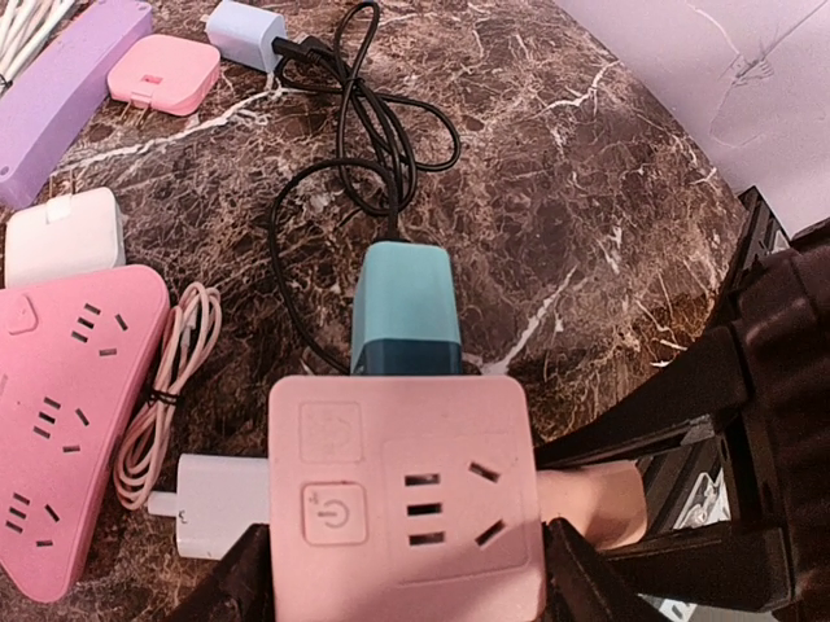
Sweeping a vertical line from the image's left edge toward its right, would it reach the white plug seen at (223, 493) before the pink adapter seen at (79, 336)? no
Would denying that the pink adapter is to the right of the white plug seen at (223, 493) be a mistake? no
